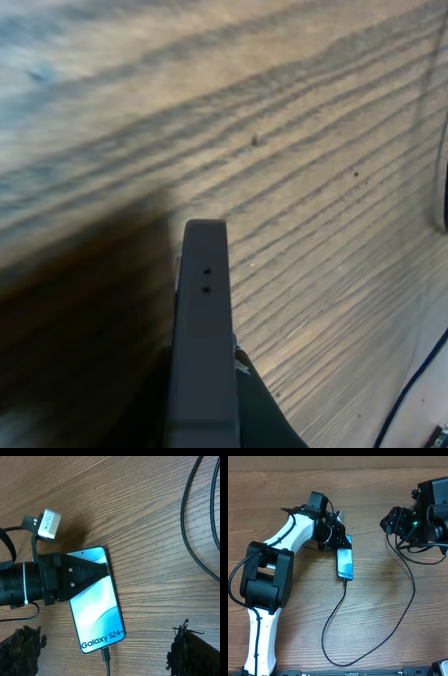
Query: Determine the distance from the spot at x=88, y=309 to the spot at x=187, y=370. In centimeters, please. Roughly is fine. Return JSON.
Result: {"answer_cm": 3}
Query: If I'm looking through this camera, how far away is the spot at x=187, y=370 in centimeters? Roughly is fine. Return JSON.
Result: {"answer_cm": 6}
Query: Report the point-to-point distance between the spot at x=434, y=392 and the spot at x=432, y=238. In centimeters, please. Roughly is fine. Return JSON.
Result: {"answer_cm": 27}
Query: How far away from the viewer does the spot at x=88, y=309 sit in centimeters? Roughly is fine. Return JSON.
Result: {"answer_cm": 8}
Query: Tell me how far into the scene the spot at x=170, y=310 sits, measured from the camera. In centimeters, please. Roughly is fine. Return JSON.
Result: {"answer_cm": 10}
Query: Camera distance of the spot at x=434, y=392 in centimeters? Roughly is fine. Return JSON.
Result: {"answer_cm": 42}
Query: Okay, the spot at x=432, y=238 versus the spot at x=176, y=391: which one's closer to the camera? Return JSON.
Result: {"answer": "spot at x=176, y=391"}
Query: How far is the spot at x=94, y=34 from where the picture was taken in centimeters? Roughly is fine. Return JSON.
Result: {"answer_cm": 7}
